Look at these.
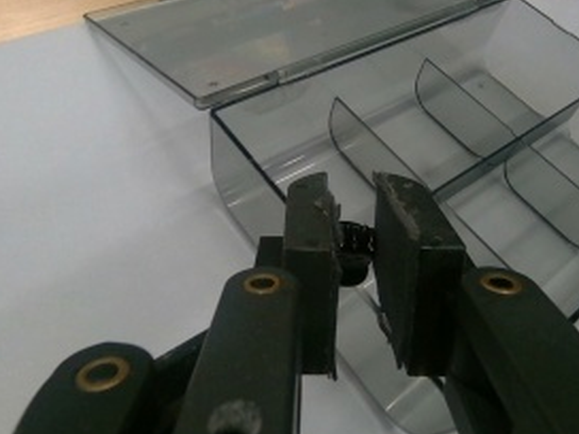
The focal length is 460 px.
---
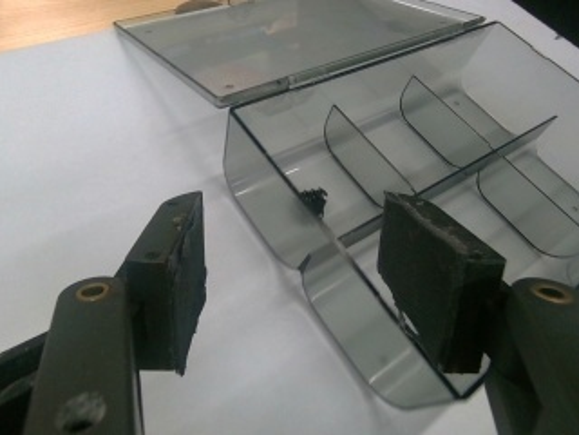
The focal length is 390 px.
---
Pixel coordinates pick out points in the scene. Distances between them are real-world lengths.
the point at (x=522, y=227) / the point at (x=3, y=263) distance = 23.7 cm
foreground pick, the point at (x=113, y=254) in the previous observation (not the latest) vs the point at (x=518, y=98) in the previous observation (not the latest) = the point at (x=113, y=254) in the previous observation (not the latest)
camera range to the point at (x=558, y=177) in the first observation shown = 19.7 cm
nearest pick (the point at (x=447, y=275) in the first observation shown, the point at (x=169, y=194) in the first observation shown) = the point at (x=447, y=275) in the first observation shown
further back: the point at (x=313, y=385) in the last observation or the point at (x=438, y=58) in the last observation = the point at (x=438, y=58) in the last observation
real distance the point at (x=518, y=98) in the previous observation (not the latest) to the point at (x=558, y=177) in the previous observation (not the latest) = 7.6 cm
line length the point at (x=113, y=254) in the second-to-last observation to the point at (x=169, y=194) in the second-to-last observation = 3.3 cm
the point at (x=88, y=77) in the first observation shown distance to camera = 22.1 cm
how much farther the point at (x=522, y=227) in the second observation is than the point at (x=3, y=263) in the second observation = 6.6 cm
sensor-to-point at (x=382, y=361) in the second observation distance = 13.4 cm
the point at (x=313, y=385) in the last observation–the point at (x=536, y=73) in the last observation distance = 20.9 cm
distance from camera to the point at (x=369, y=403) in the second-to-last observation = 15.6 cm
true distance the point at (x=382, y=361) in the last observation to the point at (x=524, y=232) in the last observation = 12.0 cm
